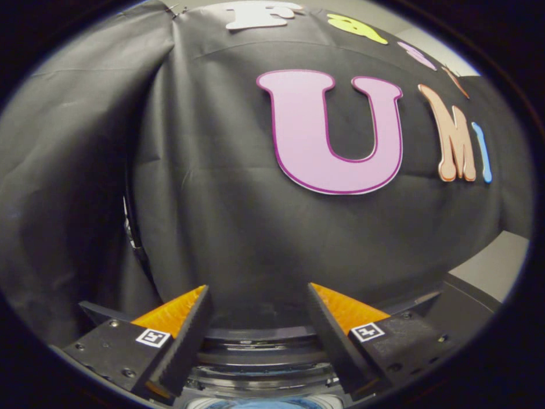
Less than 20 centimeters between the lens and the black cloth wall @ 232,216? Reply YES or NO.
NO
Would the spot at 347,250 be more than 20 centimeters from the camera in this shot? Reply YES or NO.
YES
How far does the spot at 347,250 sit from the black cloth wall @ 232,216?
Approximately 22.8 centimeters.
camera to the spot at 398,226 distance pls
32.9 centimeters.
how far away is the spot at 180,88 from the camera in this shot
About 27.9 centimeters from the camera.
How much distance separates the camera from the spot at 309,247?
Somewhere near 33.6 centimeters.
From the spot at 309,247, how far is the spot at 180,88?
Approximately 44.0 centimeters.
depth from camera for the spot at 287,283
It's roughly 34.3 centimeters from the lens.
